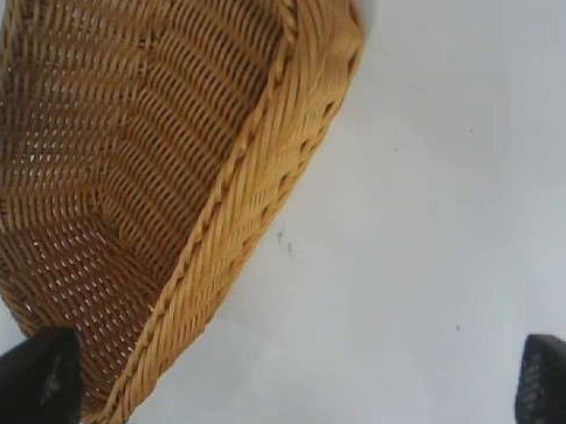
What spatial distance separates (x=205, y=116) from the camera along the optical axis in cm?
35.0

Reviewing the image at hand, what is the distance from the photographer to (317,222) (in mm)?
317

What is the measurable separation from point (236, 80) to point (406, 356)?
0.172 meters

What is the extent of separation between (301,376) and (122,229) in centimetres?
15.7

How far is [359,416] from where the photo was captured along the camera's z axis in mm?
318

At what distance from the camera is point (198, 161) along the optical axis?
1.182ft

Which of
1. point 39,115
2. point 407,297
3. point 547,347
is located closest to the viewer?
point 547,347

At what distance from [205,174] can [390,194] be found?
4.74 inches

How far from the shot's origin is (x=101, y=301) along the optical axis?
14.94 inches

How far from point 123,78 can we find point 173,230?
9.8 centimetres

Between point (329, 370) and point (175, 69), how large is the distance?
19.5 cm

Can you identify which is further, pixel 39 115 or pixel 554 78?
pixel 39 115

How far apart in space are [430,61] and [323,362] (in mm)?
168

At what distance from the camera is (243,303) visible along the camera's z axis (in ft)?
1.179

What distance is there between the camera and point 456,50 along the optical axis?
10.20 inches

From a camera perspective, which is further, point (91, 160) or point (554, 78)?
point (91, 160)

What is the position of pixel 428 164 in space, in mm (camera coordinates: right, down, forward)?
(67, -22, 274)

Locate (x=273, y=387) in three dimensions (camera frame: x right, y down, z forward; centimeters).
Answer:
(-0.6, 10.4, 35.4)

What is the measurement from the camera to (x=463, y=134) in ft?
0.858

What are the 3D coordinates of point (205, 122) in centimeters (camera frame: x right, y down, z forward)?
(-4.5, -5.2, 35.1)

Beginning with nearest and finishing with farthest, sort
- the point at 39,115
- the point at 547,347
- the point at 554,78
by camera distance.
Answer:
the point at 547,347, the point at 554,78, the point at 39,115

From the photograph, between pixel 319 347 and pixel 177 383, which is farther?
pixel 177 383

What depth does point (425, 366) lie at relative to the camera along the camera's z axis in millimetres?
289
